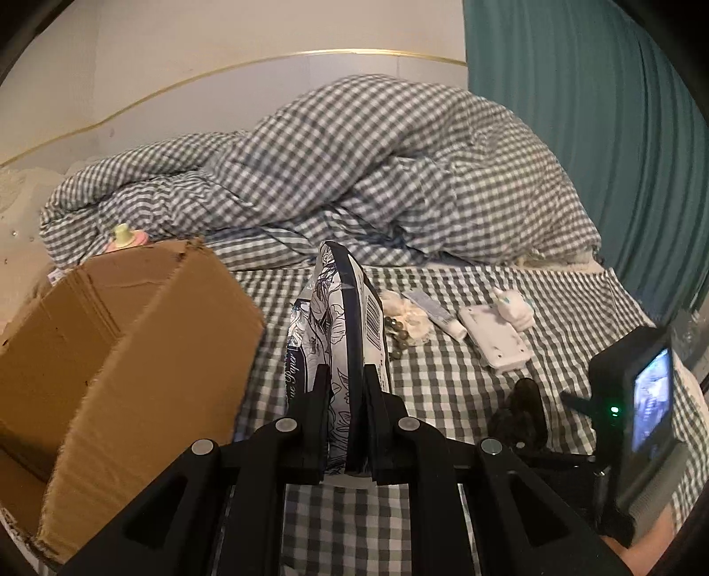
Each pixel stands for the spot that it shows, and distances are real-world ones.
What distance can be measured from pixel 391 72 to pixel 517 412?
1.308 metres

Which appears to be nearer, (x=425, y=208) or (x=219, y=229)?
(x=425, y=208)

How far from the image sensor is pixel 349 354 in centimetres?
10.6

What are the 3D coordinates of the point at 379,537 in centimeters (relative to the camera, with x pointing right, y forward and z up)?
(2.6, 15.0, -17.8)

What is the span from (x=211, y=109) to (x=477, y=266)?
1342mm

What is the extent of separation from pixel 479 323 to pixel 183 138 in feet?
2.201

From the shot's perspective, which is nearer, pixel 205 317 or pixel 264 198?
pixel 205 317

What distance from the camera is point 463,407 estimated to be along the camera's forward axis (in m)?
0.246

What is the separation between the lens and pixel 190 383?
0.160 m

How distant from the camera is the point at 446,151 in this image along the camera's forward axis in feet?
1.273

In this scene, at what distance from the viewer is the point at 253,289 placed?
0.419 meters

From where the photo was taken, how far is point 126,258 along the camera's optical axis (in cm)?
22.9

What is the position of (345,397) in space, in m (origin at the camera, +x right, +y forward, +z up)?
(0.000, 0.102, -0.037)

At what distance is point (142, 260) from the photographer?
0.755ft

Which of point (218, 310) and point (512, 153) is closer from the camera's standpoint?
point (218, 310)

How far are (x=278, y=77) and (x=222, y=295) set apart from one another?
1224 millimetres

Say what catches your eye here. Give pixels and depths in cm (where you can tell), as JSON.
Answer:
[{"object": "rumpled checked duvet", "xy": [355, 169], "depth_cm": 37.7}, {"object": "open cardboard box", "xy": [111, 346]}, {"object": "floral blue-and-white packet", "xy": [337, 310], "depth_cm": 11.3}]

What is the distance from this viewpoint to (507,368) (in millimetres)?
267
